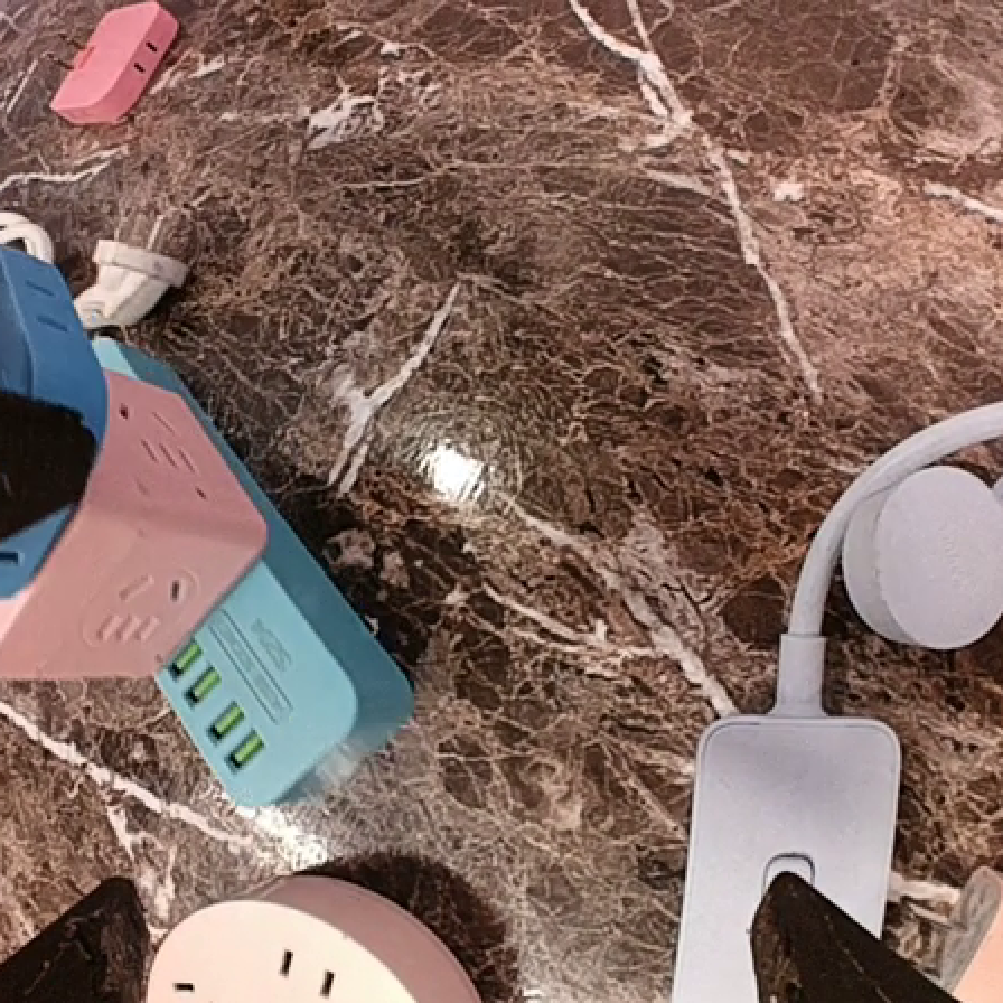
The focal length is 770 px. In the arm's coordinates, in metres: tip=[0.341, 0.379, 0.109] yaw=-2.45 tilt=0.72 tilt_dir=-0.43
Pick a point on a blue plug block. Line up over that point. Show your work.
Blue plug block: at (285, 692)
Going straight down, the gripper lands at: (588, 813)
Offset right in the picture ≈ -0.066 m
Offset up in the picture ≈ 0.030 m
Picture right, in the arm's axes = (cos(yaw), sin(yaw)) = (cos(-2.45), sin(-2.45)) = (-0.770, -0.638)
Picture up, in the arm's axes = (-sin(yaw), cos(yaw)) = (0.638, -0.770)
Move = offset right · picture right + offset up · picture up = -0.066 · (-0.770, -0.638) + 0.030 · (0.638, -0.770) = (0.070, 0.019) m
New position = tip + move = (0.341, 0.379) + (0.070, 0.019) = (0.411, 0.398) m
Length of the move = √(0.070² + 0.019²) = 0.073 m
Already lined up (within 0.02 m)? 0.073 ≥ 0.02, so no
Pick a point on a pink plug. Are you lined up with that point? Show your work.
Pink plug: at (113, 72)
Going straight down, the gripper lands at: (588, 813)
Offset right in the picture ≈ -0.195 m
Offset up in the picture ≈ 0.299 m
Picture right, in the arm's axes = (cos(yaw), sin(yaw)) = (cos(-2.45), sin(-2.45)) = (-0.770, -0.638)
Picture up, in the arm's axes = (-sin(yaw), cos(yaw)) = (0.638, -0.770)
Move = offset right · picture right + offset up · picture up = -0.195 · (-0.770, -0.638) + 0.299 · (0.638, -0.770) = (0.341, -0.106) m
New position = tip + move = (0.341, 0.379) + (0.341, -0.106) = (0.682, 0.273) m
Length of the move = √(0.341² + (-0.106)²) = 0.357 m
Lined up (within 0.02 m)? 0.357 ≥ 0.02, so no
